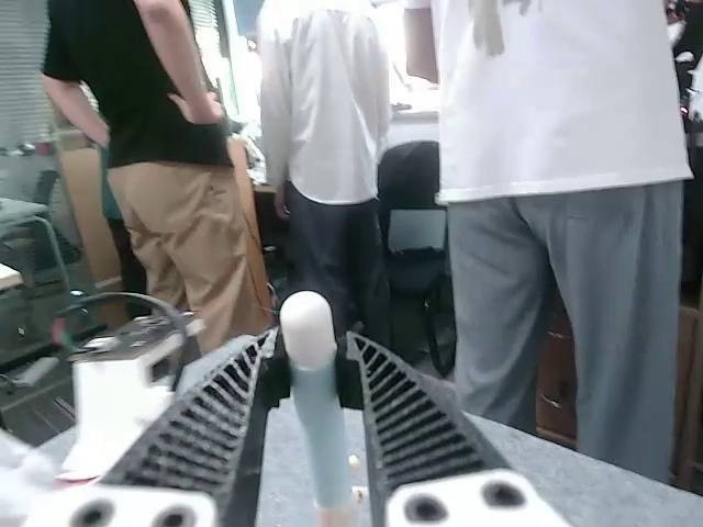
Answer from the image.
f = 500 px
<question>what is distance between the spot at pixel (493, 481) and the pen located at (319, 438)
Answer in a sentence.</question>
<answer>That's roughly 7.3 centimeters.</answer>
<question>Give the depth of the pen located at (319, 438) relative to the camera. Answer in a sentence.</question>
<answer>The pen located at (319, 438) sits about 14.0 centimeters away.</answer>
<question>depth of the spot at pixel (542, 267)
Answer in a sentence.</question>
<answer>That's 73.3 centimeters.</answer>
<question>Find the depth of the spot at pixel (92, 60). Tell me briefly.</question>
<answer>Looks like 102.0 centimeters.</answer>
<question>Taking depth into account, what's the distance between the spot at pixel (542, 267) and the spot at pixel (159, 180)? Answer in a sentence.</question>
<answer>I'd say 79.0 centimeters.</answer>
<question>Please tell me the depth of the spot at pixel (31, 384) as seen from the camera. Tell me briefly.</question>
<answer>Looks like 181.4 centimeters.</answer>
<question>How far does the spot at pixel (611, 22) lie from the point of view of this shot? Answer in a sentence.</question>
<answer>The spot at pixel (611, 22) sits about 52.2 centimeters away.</answer>
